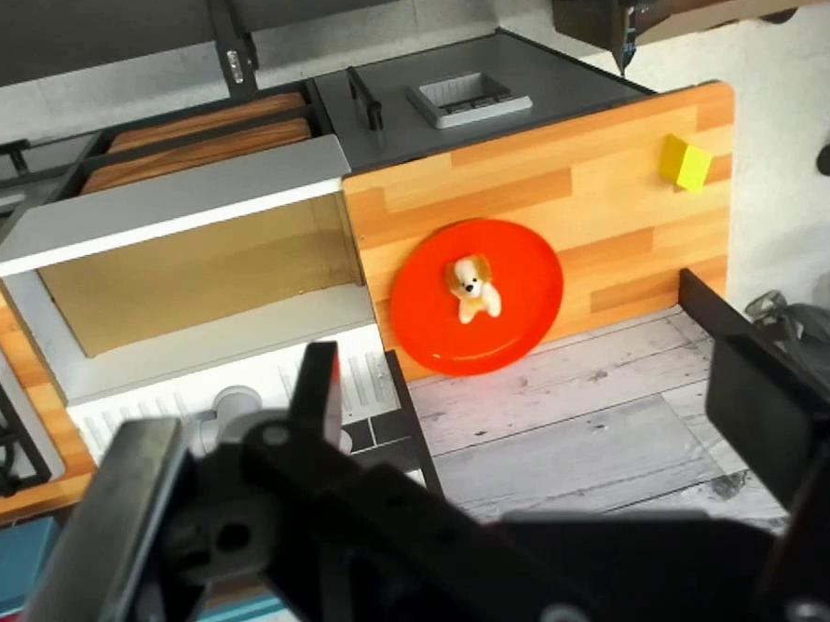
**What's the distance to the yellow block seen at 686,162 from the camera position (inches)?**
26.1 inches.

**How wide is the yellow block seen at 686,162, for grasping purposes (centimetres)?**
4.9 centimetres.

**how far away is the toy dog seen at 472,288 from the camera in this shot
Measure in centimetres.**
67.4 centimetres.

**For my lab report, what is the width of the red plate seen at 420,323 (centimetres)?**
18.7 centimetres.

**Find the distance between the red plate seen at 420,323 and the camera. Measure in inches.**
27.9 inches.

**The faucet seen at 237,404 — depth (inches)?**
27.8 inches.

